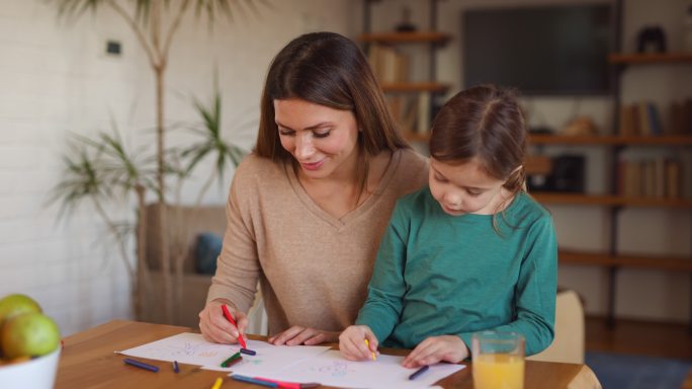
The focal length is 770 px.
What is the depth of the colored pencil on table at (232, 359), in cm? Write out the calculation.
Edges: (220, 366), (241, 353)
Real span ≈ 4.1 cm
Apparent span = √((241 - 220)² + (366 - 353)²) = 25 px
Depth = focal length × real span / apparent span = 770 × 4.1 / 25 = 126.3 cm
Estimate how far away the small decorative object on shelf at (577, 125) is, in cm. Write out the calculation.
Edges: (561, 131), (598, 129)
Real span ≈ 25.9 cm
Apparent span = √((598 - 561)² + (131 - 129)²) = 37 px
Depth = focal length × real span / apparent span = 770 × 25.9 / 37 = 539.0 cm
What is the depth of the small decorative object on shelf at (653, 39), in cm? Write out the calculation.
Edges: (636, 39), (666, 39)
Real span ≈ 20.6 cm
Apparent span = 666 - 636 = 30 px
Depth = focal length × real span / apparent span = 770 × 20.6 / 30 = 528.7 cm
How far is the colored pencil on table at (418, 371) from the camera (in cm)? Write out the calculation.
Edges: (408, 379), (428, 365)
Real span ≈ 3.8 cm
Apparent span = √((428 - 408)² + (379 - 365)²) = 24 px
Depth = focal length × real span / apparent span = 770 × 3.8 / 24 = 121.9 cm
